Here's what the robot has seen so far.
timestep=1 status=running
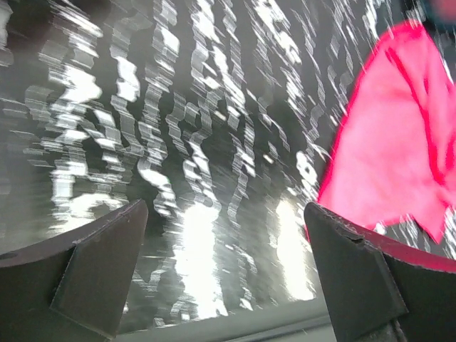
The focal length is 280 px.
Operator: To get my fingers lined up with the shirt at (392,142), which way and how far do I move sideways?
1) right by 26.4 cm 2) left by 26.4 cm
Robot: 1
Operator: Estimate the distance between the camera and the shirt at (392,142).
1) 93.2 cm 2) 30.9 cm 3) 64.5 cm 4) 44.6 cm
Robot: 4
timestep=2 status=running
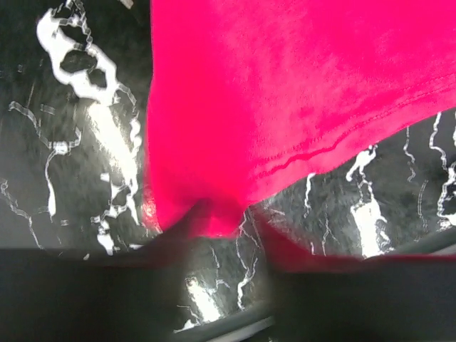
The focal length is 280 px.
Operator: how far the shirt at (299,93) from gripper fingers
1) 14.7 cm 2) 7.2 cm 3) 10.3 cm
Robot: 2
